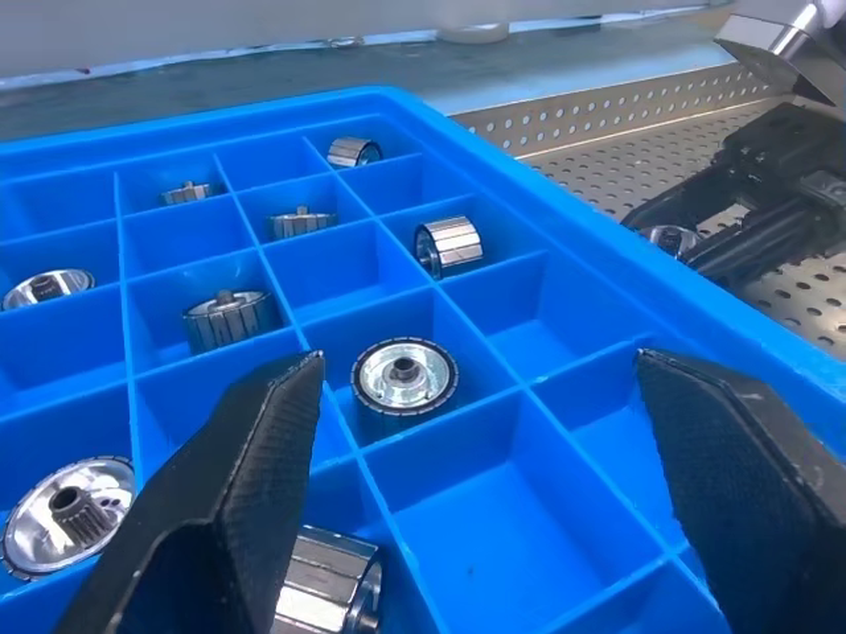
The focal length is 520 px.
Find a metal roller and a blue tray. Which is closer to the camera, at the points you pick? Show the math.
Metal roller: at (239, 316), depth ≈ 20.0 cm
Blue tray: at (518, 509), depth ≈ 16.3 cm
Compare the depths: 16.3 < 20.0
Answer: blue tray
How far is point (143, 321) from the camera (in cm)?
20.3
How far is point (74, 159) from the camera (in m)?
0.26
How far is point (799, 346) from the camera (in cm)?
14.0
